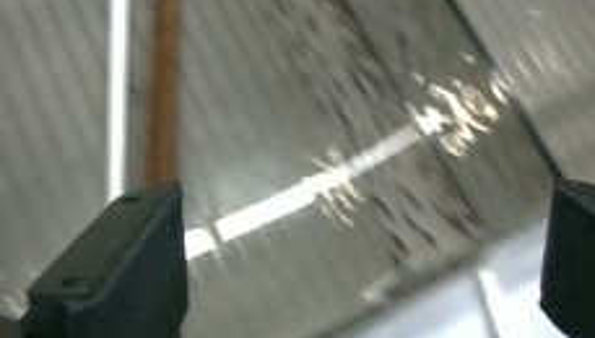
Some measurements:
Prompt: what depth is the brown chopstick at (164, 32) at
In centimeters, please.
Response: 26 centimeters

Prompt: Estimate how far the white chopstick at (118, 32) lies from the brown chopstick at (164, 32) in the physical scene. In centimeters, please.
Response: 2 centimeters

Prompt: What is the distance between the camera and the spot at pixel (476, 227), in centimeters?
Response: 23 centimeters

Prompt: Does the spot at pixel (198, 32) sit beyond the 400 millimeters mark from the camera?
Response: no

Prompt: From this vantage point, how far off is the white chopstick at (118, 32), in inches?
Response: 10 inches

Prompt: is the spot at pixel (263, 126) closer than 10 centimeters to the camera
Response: no

